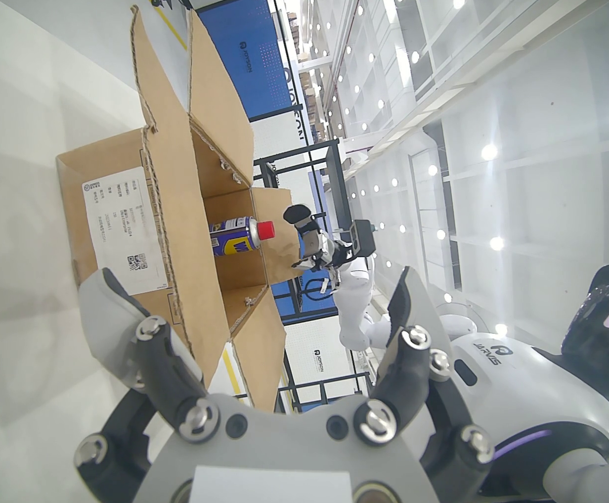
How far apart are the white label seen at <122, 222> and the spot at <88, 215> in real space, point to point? That's roughly 4.3 cm.
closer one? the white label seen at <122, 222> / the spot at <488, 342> The white label seen at <122, 222> is closer to the camera.
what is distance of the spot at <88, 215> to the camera Estimated at 23.2 cm.
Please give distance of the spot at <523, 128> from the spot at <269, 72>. About 385.3 cm apart.
